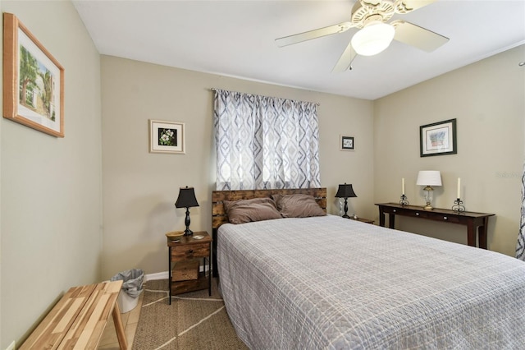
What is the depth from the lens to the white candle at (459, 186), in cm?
280.8
